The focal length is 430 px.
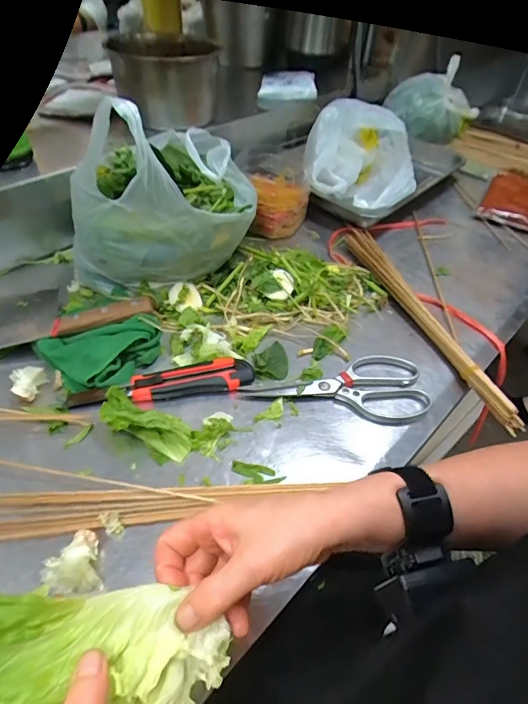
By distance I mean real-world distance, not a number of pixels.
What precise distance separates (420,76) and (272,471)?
99.8cm

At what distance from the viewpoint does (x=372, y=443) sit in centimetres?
46.9

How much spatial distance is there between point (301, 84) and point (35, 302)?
0.729 meters

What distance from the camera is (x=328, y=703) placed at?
0.918ft

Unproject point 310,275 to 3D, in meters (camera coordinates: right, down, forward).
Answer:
(0.070, -0.114, 0.636)

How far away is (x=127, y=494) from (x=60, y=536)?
0.065m

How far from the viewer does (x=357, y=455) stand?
1.491 ft

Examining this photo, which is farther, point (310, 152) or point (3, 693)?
point (310, 152)

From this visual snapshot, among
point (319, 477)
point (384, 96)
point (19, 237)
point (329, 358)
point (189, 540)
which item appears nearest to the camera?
point (189, 540)

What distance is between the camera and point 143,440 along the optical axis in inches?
17.75

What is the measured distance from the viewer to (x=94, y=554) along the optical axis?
0.361 m

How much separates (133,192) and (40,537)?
36.3 cm

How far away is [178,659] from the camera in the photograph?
245 mm

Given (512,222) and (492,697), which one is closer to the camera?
(492,697)

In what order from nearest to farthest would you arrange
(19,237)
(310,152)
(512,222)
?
(19,237) < (512,222) < (310,152)

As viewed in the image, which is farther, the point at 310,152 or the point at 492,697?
the point at 310,152

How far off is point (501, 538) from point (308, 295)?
1.310 feet

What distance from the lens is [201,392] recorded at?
0.506m

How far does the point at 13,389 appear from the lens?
1.550 ft

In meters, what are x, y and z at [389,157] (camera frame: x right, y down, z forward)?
(0.261, -0.404, 0.883)

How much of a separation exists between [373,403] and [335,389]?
4.7cm

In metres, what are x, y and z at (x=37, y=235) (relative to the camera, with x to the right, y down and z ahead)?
(-0.377, -0.193, 0.708)

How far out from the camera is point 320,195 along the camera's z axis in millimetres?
811
